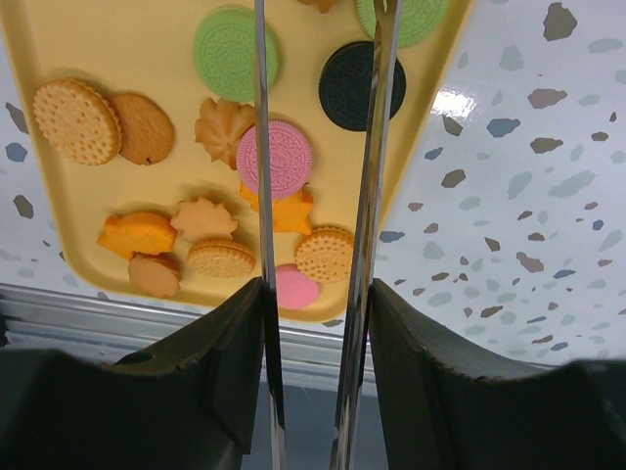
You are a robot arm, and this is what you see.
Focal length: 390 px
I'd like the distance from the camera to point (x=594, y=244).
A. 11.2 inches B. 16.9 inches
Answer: A. 11.2 inches
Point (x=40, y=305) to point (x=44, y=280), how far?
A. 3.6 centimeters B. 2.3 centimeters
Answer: A. 3.6 centimeters
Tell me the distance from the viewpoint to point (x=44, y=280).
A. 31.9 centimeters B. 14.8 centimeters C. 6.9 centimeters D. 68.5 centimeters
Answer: A. 31.9 centimeters
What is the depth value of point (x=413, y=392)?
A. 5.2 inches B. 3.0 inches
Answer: B. 3.0 inches
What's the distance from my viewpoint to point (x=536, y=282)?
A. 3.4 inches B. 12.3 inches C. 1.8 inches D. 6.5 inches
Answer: B. 12.3 inches
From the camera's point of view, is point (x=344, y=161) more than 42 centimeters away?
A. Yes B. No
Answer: B. No
